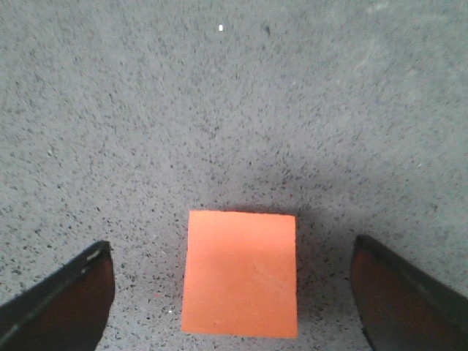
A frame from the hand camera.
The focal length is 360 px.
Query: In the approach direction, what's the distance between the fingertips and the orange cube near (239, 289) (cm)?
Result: 5.4
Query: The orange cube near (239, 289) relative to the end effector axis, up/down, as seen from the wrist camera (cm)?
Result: down: 5.3
